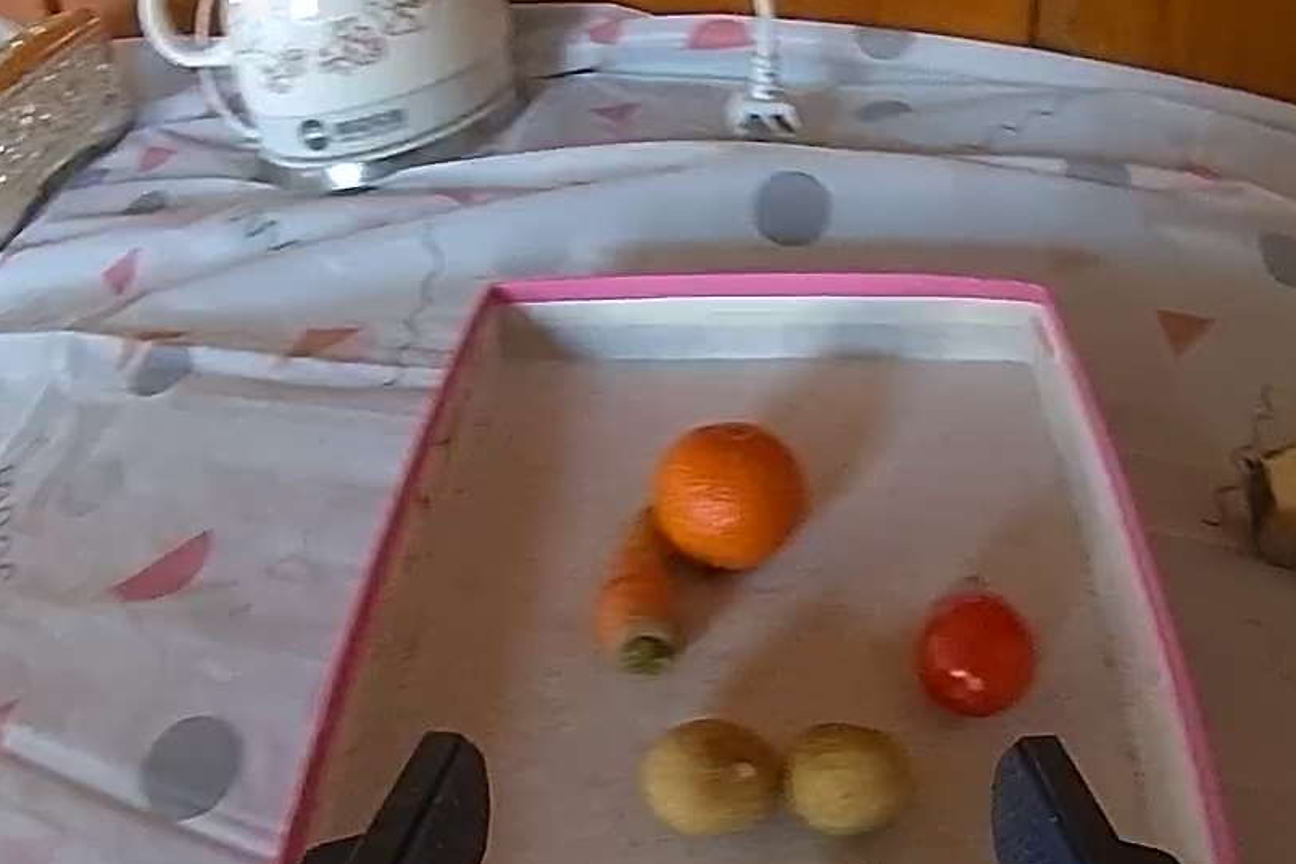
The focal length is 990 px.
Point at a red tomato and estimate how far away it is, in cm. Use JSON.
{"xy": [976, 652], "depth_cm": 22.0}
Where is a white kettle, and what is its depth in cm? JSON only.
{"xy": [360, 4], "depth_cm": 40.1}
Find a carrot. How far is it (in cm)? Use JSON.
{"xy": [642, 600], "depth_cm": 23.6}
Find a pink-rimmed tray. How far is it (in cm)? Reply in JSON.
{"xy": [906, 468], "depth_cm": 29.2}
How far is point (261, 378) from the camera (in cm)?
34.5
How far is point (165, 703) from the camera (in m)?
0.239
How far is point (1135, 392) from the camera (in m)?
0.328
